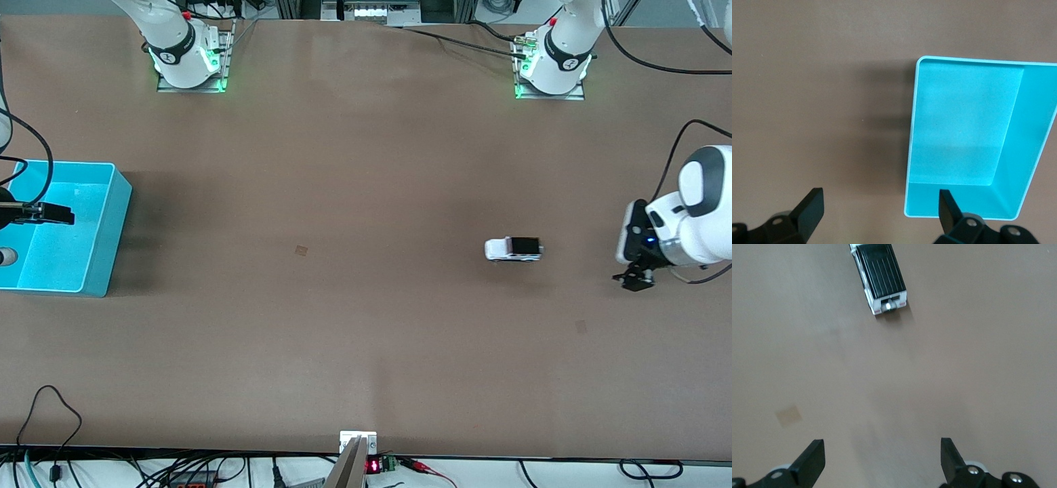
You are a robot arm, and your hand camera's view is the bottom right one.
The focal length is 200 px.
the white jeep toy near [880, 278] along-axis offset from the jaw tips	0.091 m
